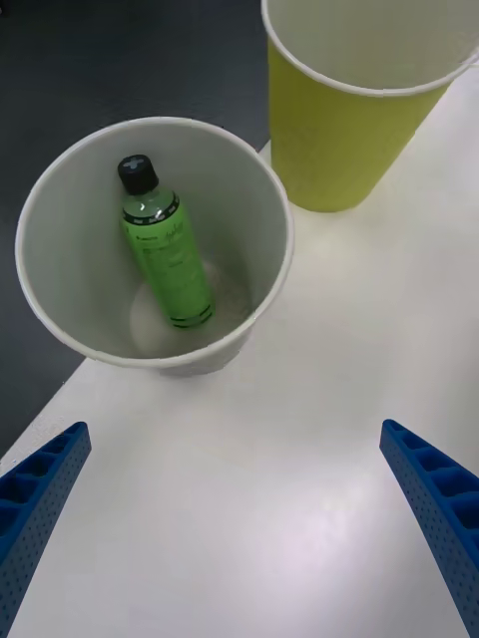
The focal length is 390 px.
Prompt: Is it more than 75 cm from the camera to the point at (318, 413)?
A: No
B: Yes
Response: A

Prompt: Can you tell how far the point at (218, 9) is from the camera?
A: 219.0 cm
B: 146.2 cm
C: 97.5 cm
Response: B

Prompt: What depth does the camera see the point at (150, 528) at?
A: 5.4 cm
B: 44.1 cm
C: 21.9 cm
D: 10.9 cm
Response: B

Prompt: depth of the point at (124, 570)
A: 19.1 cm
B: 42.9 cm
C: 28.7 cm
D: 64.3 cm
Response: B

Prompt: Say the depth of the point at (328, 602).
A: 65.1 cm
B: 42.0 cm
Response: B

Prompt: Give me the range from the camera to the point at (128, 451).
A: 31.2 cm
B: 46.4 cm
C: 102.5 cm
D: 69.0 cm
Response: B

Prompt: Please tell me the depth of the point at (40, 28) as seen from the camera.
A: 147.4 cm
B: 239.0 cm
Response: A

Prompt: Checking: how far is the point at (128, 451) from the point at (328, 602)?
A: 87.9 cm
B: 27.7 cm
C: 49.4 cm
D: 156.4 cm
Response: B

